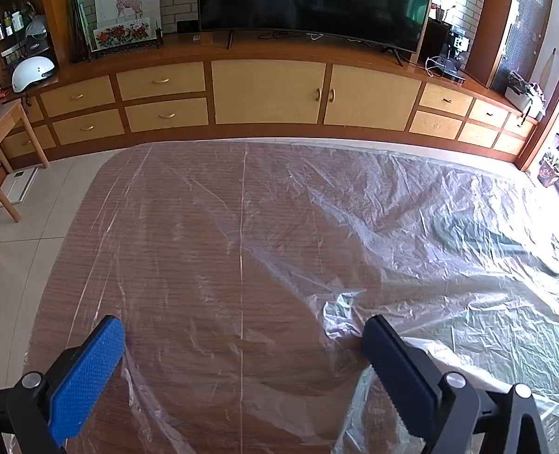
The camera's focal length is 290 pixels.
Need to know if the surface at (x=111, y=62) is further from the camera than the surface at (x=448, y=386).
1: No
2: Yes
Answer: 2
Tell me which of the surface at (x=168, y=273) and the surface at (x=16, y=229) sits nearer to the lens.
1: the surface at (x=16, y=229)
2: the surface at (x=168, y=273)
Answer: 2
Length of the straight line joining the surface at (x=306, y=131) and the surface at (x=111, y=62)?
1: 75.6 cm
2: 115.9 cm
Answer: 2
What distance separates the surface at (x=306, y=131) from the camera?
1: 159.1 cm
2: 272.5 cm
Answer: 1
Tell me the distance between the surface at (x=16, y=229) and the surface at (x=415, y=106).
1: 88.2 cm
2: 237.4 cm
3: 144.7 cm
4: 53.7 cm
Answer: 2
